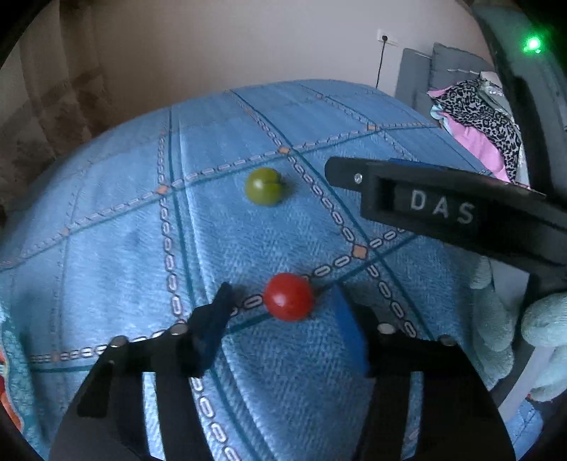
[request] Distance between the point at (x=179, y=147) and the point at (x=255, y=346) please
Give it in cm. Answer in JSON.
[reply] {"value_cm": 24}
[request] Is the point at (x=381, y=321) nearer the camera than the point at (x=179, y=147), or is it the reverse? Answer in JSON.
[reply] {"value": "point at (x=381, y=321)"}
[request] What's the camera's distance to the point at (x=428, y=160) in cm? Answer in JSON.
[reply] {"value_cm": 24}
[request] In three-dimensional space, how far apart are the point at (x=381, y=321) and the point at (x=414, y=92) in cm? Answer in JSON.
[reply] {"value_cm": 159}
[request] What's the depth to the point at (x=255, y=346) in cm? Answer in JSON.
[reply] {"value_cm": 11}
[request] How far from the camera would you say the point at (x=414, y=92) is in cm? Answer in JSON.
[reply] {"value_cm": 104}
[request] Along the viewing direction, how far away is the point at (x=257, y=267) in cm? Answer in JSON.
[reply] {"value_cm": 14}
